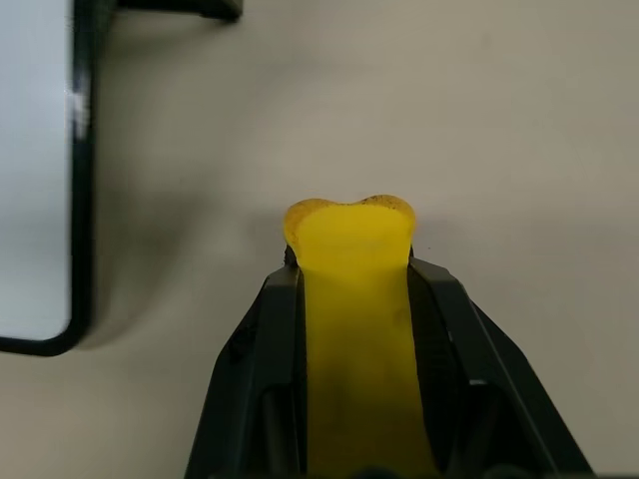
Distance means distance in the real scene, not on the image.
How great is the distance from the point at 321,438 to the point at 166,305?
6.1 centimetres

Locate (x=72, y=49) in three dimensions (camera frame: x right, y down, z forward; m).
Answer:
(-0.056, -0.044, 0.089)

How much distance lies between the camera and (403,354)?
86mm

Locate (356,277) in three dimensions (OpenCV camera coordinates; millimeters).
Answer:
(10, 9, 93)

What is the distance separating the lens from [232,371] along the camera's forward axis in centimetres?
6.5

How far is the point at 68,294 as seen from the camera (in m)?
0.097

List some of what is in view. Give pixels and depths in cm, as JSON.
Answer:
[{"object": "yellow eraser", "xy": [352, 289], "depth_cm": 9.1}]

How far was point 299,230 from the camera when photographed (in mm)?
98

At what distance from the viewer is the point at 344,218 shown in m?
0.100

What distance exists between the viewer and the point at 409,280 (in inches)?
3.60

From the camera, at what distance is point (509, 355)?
0.067 meters

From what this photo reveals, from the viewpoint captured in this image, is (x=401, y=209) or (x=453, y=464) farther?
(x=401, y=209)

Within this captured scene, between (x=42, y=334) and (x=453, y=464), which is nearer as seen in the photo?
(x=453, y=464)

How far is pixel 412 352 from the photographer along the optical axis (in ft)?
0.281

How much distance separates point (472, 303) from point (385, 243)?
28 mm
